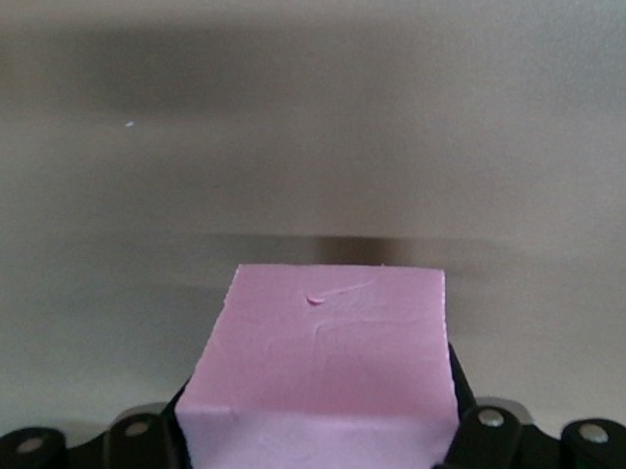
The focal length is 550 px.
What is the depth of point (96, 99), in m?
0.196
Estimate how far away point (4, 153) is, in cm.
20.7
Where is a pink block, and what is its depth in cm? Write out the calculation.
Location: (318, 399)
Opposite edges: (188, 384), (452, 384)
Size in the image = 452 - 188 = 264 px
Actual size ~ 6.0 cm
Distance = focal length * actual size / size in the image = 550 * 6.0 / 264 = 12.5 cm
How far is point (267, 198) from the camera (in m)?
0.198
